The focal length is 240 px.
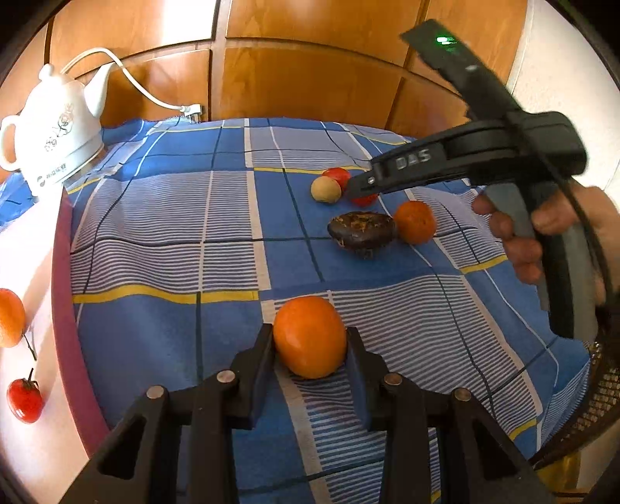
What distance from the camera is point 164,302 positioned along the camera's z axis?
0.390 feet

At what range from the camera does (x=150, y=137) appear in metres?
0.27

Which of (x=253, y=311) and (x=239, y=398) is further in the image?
(x=253, y=311)

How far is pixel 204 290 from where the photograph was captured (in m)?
0.13

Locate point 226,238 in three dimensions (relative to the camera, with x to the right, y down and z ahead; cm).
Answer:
(-5.8, -2.3, 16.2)

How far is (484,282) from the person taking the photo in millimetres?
181

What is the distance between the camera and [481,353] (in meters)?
0.13

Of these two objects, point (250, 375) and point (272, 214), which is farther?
point (272, 214)

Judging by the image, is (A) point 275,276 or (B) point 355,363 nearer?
(B) point 355,363

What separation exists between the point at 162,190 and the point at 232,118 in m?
0.28

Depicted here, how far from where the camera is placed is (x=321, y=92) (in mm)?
369

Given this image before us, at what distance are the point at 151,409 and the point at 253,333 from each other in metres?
0.07

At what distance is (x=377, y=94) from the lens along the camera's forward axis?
0.39 m

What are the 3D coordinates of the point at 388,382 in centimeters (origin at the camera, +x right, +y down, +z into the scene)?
(2.8, 3.9, 7.3)

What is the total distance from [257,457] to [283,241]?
0.453 feet

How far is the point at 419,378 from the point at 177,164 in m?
0.29

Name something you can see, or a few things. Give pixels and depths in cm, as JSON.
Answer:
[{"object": "tablecloth", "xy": [163, 216], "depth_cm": 16.3}, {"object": "orange", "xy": [310, 336], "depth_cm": 10.0}]

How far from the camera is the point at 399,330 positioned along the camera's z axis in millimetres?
135
